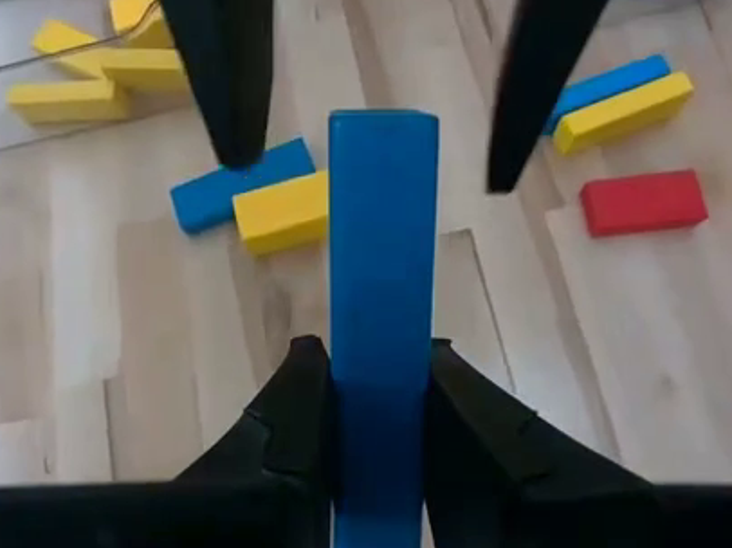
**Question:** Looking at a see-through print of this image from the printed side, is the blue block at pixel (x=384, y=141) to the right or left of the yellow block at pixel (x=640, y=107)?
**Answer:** Left

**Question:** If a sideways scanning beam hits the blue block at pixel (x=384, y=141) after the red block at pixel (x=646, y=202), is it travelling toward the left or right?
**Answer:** Left

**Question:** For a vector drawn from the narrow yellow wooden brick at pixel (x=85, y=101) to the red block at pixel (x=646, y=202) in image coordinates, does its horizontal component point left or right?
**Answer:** Right

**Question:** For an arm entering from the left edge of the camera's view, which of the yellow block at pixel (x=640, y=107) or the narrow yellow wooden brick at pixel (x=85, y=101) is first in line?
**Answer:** The narrow yellow wooden brick

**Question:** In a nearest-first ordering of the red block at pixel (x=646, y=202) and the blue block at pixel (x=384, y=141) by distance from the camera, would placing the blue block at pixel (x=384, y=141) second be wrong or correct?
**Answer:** Wrong

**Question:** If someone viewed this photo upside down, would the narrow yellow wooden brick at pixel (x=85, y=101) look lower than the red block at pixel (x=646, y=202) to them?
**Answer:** Yes

